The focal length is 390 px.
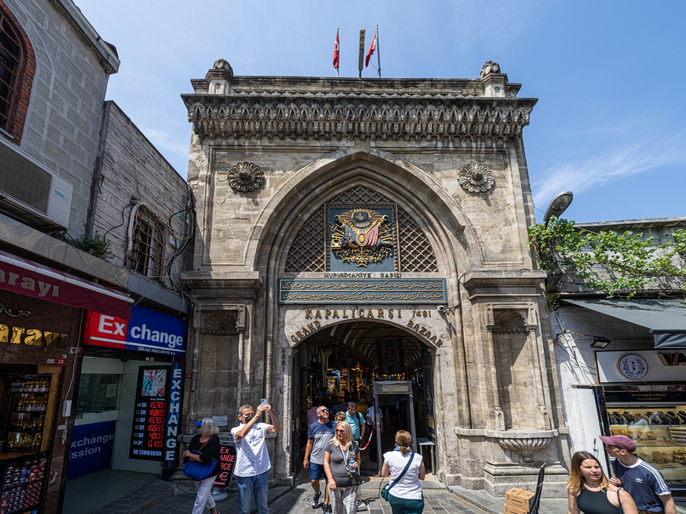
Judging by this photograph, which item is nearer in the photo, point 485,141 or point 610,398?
point 610,398

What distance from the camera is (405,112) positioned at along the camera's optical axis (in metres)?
9.44

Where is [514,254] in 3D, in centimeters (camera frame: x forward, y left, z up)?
(903, -400, 6)

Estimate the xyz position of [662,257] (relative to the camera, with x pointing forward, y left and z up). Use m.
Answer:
(8.83, -7.26, -0.02)

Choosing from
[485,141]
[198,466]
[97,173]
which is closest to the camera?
[198,466]

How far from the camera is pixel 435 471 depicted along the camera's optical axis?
28.5ft

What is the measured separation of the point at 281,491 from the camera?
7.54 meters

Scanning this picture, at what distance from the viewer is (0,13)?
533cm

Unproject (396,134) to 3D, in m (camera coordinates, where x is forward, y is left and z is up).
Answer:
(9.69, -1.35, 3.06)

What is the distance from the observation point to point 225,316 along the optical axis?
28.4 ft

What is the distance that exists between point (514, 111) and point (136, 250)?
9.12 meters

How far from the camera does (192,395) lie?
809 cm

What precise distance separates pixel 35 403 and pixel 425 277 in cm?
758

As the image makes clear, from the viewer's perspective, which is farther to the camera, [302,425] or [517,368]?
[302,425]

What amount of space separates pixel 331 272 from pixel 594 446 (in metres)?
6.47

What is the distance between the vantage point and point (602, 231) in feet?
29.3

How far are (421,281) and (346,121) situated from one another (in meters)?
4.30

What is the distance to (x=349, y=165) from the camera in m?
9.85

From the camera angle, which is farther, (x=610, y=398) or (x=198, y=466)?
(x=610, y=398)

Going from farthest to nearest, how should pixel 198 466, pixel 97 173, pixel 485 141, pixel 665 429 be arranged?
pixel 485 141 → pixel 665 429 → pixel 97 173 → pixel 198 466

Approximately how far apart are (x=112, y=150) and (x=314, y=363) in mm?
8580

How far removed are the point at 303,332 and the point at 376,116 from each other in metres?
5.44

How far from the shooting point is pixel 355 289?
9033 millimetres
